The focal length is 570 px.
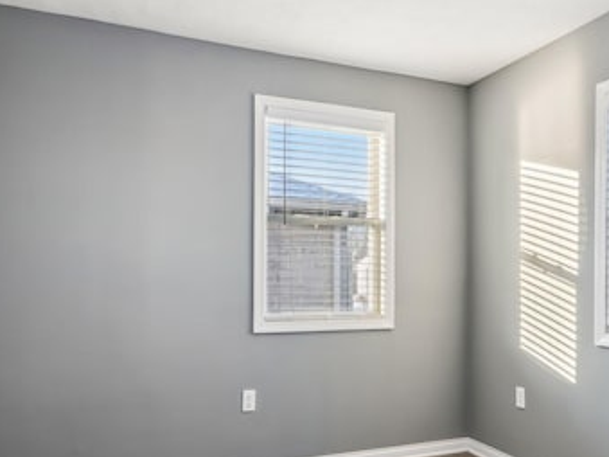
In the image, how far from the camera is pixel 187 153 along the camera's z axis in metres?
3.31

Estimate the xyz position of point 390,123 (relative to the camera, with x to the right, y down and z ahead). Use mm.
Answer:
(567, -670, 3745)

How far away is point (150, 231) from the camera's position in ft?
10.5

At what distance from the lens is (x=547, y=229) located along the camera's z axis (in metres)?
3.17

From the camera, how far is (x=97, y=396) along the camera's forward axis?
120 inches

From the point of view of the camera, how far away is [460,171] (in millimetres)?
3906

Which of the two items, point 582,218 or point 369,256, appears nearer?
point 582,218

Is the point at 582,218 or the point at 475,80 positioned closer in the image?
the point at 582,218

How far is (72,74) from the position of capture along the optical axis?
3159 millimetres

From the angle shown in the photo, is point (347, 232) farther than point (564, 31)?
Yes

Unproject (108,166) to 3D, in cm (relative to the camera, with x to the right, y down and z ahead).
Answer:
(-102, -32, 317)

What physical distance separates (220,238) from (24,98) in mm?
1184

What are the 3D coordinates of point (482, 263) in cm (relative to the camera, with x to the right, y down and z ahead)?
(119, 24, 372)

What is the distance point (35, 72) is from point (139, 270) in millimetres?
1109

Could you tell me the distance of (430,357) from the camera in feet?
12.2

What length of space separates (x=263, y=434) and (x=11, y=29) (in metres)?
2.49

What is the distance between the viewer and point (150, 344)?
124 inches

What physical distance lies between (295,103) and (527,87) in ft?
4.55

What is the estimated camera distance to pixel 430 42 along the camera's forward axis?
10.9 ft

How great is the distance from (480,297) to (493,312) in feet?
0.51

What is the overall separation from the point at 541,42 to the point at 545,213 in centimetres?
96
